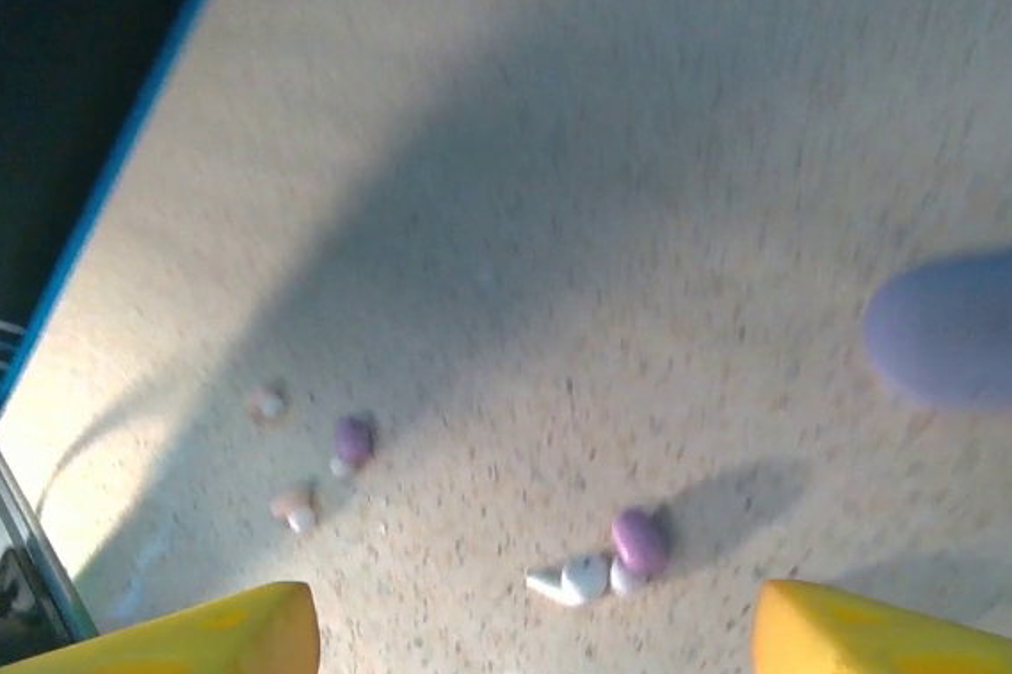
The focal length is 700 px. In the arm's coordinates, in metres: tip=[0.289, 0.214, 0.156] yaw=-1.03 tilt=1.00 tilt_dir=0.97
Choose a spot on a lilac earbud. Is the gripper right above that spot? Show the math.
Lilac earbud: at (641, 541)
Where the gripper would land: (799, 637)
Offset right in the picture ≈ -0.042 m
Offset up in the picture ≈ 0.030 m
Picture right, in the arm's axes = (cos(yaw), sin(yaw)) = (cos(-1.03), sin(-1.03)) = (0.515, -0.857)
Picture up, in the arm's axes = (-sin(yaw), cos(yaw)) = (0.857, 0.515)
Move = offset right * picture right + offset up * picture up = -0.042 * (0.515, -0.857) + 0.030 * (0.857, 0.515) = (0.004, 0.051) m
New position = tip + move = (0.289, 0.214) + (0.004, 0.051) = (0.293, 0.265) m
Distance to move = sqrt(0.004^2 + 0.051^2) = 0.051 m
Lined up (within 0.02 m)? 0.051 >= 0.02, so no
